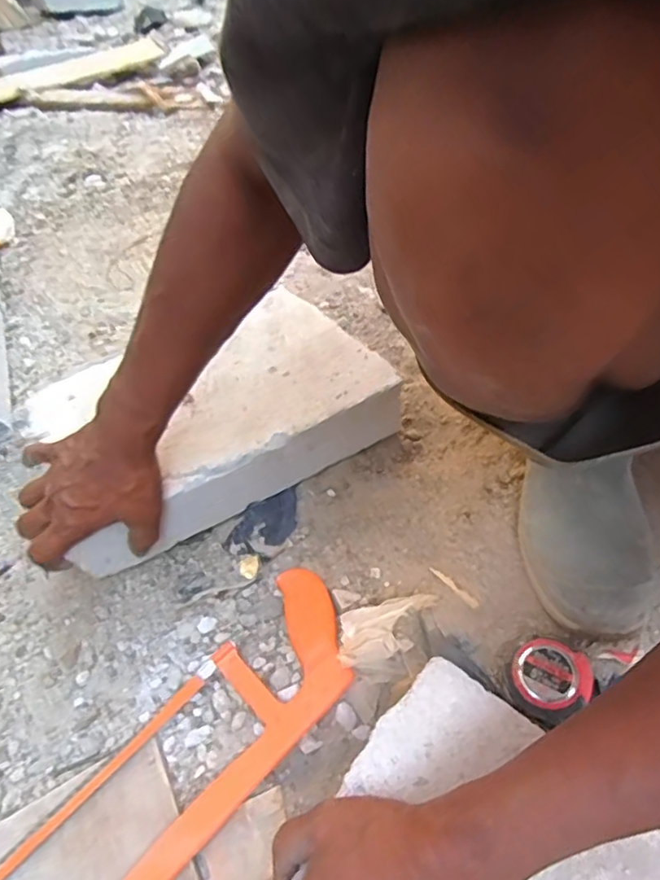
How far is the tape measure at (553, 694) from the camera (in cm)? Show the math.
Endpoints: (509, 682), (597, 682)
Real size: about 6.8 cm
Size in pixels = 597 - 509 = 88 px
Focal length: about 580 px
Distance from the camera = focal length * real size / size in pixels = 580 * 6.8 / 88 = 44.8 cm
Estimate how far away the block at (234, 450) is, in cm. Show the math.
Endpoints: (66, 556), (400, 404)
Real size: about 37.1 cm
Size in pixels = sqrt((400 - 66)^2 + (556 - 404)^2) = 367 px
Distance from the camera = focal length * real size / size in pixels = 580 * 37.1 / 367 = 58.6 cm
